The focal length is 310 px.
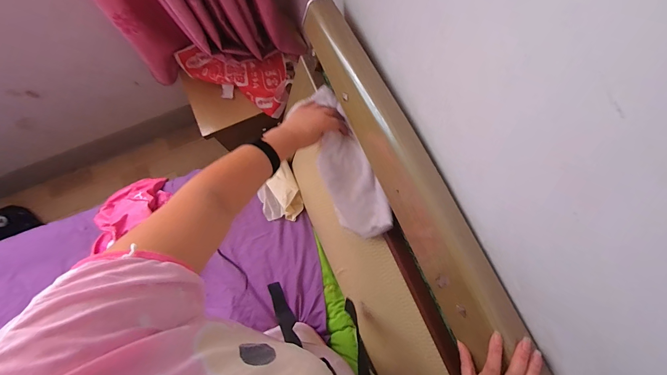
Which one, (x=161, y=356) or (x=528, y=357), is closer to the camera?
(x=161, y=356)

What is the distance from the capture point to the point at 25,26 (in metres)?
1.043

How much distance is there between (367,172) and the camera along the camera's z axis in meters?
0.600

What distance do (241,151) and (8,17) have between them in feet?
3.813

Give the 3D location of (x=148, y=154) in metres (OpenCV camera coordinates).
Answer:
(-0.999, -0.180, 1.694)

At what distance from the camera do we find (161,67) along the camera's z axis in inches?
43.12

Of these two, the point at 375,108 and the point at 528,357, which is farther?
the point at 375,108

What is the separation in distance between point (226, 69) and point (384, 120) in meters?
0.757

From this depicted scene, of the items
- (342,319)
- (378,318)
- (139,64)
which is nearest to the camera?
(378,318)

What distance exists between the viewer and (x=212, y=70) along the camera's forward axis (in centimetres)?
108.9

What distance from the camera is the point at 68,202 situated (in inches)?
69.29

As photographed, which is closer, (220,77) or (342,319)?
(342,319)

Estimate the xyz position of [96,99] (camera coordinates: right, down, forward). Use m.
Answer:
(-1.026, -0.383, 1.360)

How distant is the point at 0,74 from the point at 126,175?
27.03 inches

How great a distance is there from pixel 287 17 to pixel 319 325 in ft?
3.234

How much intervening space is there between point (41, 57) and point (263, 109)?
0.850 meters

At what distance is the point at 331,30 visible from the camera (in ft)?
1.941

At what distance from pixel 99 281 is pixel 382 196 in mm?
442

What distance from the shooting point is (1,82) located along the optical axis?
1169 millimetres

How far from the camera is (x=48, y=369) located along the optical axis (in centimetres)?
17.3

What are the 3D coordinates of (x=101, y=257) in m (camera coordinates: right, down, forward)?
(-0.187, 0.056, 0.253)

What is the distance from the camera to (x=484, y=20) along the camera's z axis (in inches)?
26.99

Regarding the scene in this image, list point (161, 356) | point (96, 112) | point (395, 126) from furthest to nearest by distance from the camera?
point (96, 112)
point (395, 126)
point (161, 356)
